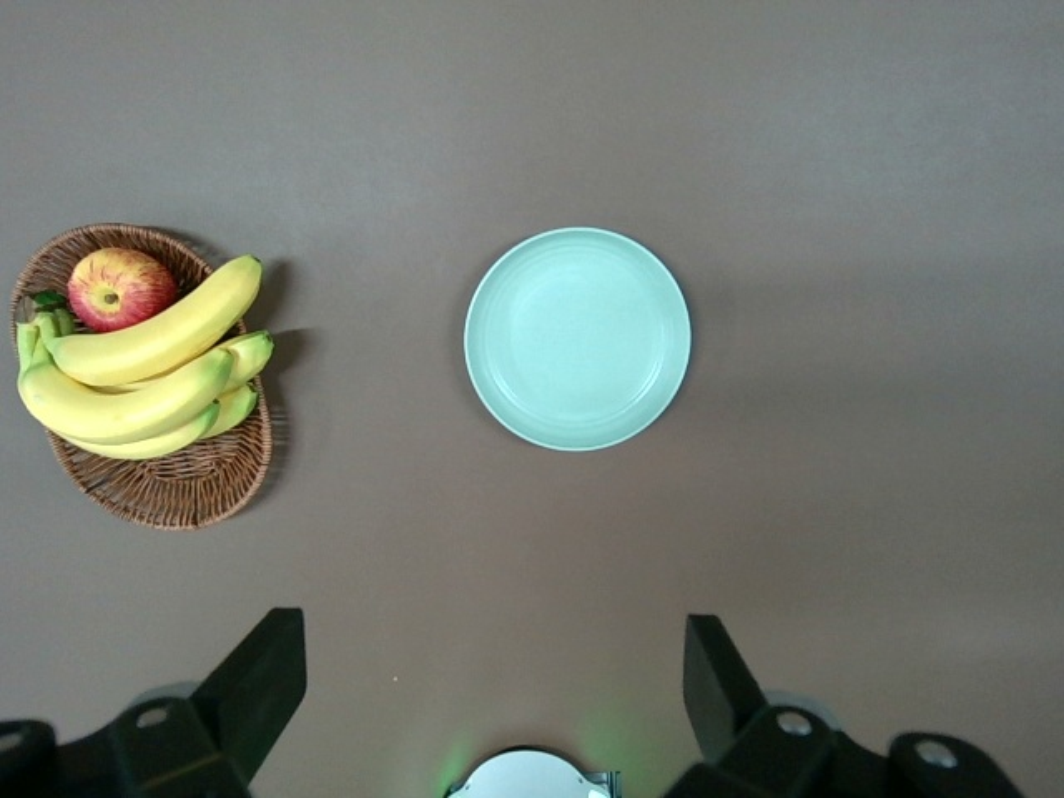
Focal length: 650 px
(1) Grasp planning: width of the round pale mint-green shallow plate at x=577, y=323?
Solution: 20.0 cm
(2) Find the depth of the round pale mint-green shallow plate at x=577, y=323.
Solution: 58.4 cm
